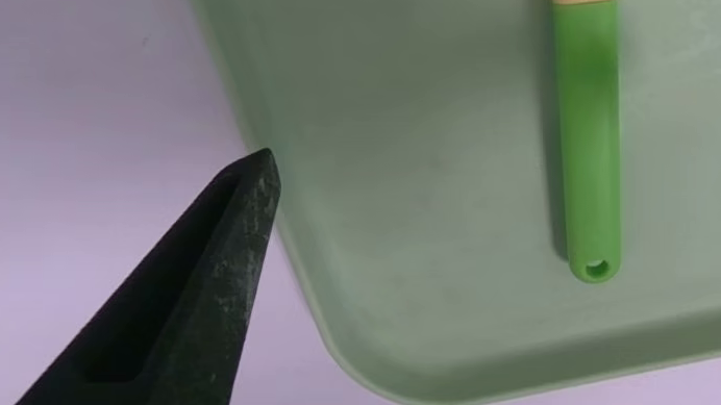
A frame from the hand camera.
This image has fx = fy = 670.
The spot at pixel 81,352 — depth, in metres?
0.083 metres.
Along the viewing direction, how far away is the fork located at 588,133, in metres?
Approximately 0.153 metres.
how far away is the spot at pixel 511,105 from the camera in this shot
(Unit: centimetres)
Approximately 16.6 centimetres.
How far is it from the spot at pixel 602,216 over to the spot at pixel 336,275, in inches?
3.0 inches or so.
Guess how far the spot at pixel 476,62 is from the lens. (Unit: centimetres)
Depth: 16.2 centimetres.
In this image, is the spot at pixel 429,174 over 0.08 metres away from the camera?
Yep.
